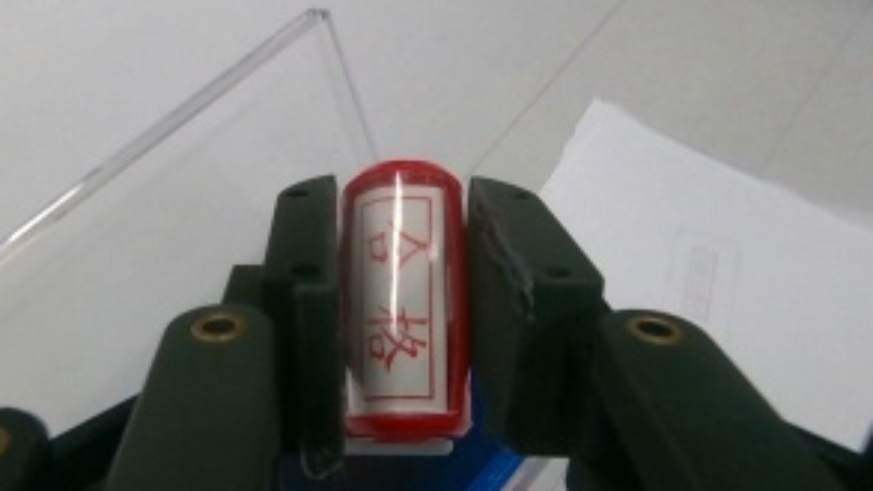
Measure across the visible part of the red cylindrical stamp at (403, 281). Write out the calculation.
Physical size ≈ 4.6 cm
Opposite edges: (400, 161), (409, 441)
Size in the image = √((409 - 400)² + (441 - 161)²) = 280 px
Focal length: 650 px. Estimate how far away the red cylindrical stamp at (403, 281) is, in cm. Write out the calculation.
Distance = focal length · physical size / size in the image = 650 · 4.6 / 280 = 10.7 cm
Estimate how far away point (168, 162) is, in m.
0.267
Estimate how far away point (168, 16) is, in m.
0.306
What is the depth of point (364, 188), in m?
0.110
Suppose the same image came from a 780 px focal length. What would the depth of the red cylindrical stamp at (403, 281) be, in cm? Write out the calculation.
Distance = focal length · physical size / size in the image = 780 · 4.6 / 280 = 12.8 cm
